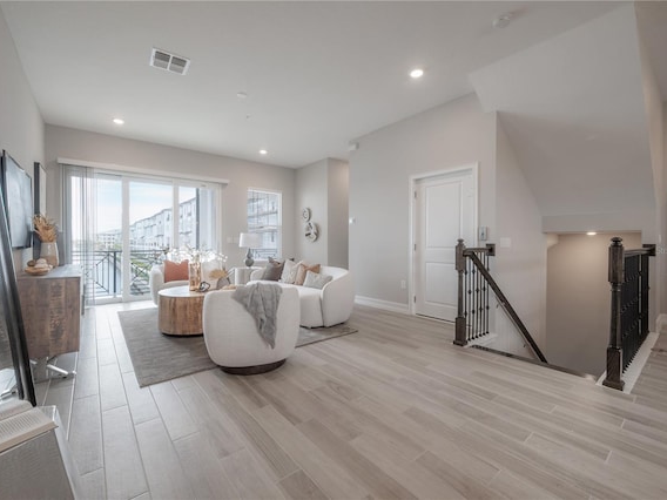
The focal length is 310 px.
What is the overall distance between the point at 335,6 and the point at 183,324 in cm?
345

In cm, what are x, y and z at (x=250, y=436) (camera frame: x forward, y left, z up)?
(174, 48, -107)

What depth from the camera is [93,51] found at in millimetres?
2899

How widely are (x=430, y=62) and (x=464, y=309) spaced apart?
2752 millimetres

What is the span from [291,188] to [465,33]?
5.29 metres

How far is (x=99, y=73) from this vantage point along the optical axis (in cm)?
329

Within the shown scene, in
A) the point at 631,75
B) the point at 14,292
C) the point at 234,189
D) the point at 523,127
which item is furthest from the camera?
the point at 234,189

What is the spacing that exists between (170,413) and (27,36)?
3.55m

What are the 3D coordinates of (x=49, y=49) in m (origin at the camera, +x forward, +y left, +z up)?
(2.86, 2.76, 1.95)

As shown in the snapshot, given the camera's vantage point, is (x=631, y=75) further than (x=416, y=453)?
Yes

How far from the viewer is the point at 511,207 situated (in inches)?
159

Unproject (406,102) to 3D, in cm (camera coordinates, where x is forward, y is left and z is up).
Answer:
(415, -98, 198)

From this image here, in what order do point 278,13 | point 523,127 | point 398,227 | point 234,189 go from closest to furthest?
1. point 278,13
2. point 523,127
3. point 398,227
4. point 234,189

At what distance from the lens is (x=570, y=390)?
7.75ft

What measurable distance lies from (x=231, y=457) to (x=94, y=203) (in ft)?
17.5

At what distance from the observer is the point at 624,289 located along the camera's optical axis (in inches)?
112

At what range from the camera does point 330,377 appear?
2.53 metres

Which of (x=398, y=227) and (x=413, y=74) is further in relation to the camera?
(x=398, y=227)

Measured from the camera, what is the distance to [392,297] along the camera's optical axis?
4.99m

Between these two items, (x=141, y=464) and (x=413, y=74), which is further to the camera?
(x=413, y=74)

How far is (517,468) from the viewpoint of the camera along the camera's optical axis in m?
1.55

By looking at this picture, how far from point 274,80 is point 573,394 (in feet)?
13.3

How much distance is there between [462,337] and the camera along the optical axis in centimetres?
337
